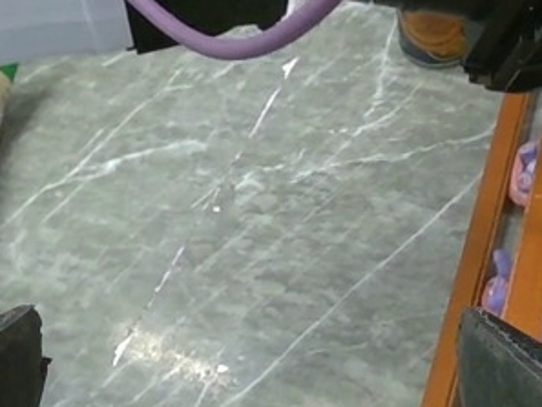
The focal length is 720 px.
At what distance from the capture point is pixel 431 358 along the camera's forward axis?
50.5 centimetres

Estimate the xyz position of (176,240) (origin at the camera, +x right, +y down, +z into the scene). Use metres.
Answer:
(-0.080, 0.031, 0.608)

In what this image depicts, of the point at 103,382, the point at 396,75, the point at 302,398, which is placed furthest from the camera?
the point at 396,75

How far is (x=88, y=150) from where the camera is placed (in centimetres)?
68.4

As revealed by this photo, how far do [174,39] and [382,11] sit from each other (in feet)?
1.401

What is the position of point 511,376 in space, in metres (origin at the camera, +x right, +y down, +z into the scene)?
(0.038, 0.028, 0.113)

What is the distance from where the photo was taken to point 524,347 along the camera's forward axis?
113mm

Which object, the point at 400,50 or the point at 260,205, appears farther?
the point at 400,50

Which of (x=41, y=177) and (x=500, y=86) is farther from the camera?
(x=41, y=177)

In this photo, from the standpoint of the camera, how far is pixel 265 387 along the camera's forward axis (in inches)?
20.54

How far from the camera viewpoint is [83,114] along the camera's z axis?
0.711 meters

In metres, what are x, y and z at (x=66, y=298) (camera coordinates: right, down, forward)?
(-0.173, 0.080, 0.602)

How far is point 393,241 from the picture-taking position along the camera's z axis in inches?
22.09

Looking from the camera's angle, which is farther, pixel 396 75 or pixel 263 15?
pixel 396 75

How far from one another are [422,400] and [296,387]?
0.308 ft

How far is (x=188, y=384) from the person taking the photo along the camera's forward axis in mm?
537

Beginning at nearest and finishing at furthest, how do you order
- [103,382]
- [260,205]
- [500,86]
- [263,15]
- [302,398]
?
[263,15]
[500,86]
[302,398]
[103,382]
[260,205]

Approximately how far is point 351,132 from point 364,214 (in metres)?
0.084

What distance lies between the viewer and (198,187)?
24.88 inches

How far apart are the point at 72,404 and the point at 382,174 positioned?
1.014ft

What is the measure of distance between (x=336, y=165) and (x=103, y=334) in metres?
0.239

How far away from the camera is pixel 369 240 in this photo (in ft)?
1.857

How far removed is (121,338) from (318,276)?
16.6cm
